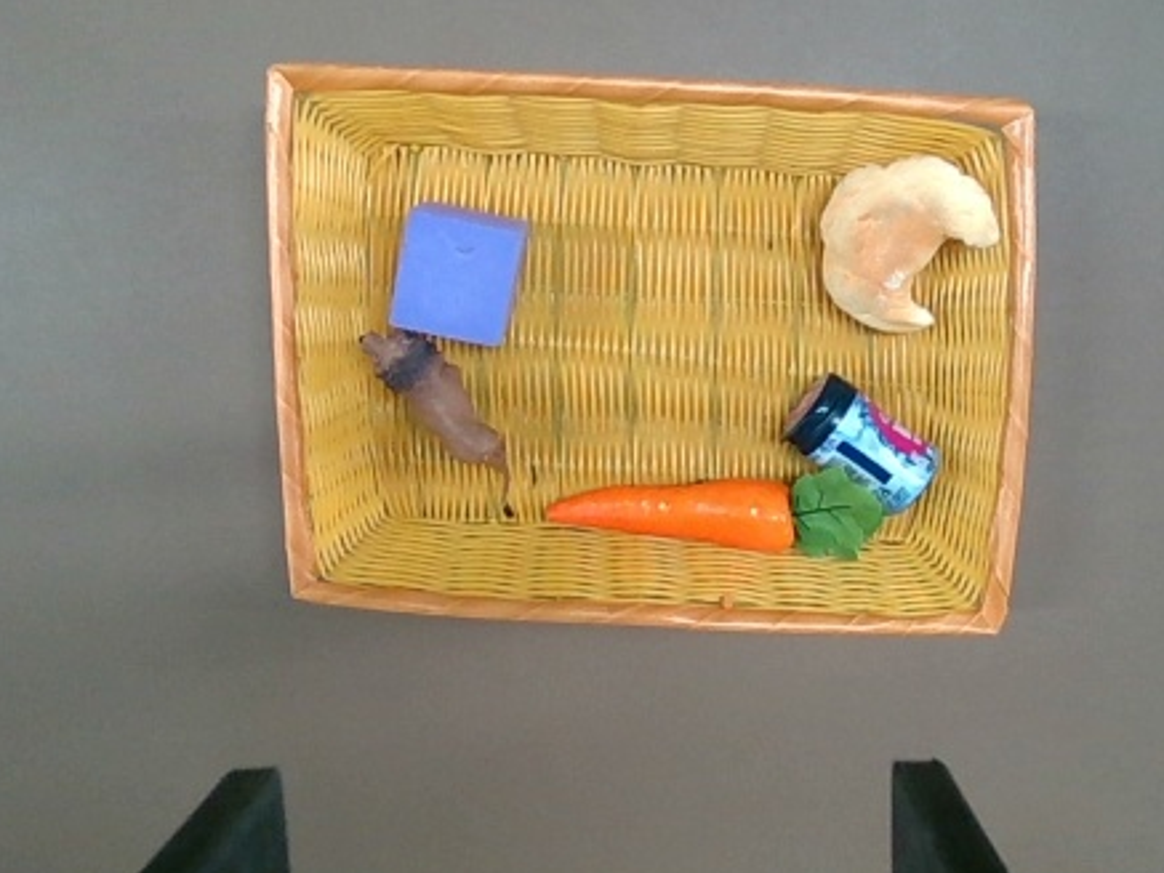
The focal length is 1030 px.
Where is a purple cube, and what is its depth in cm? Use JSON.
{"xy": [459, 272], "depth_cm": 53.1}
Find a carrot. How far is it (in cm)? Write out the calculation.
Position in the image: (680, 512)
Edges: (547, 516), (792, 516)
Size in the image = 792 - 547 = 245 px
Actual size ≈ 14.2 cm
Distance = focal length * actual size / size in the image = 1030 * 14.2 / 245 = 59.7 cm
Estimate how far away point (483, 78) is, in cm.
51.3
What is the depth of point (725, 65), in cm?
58.0
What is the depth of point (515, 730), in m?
0.634
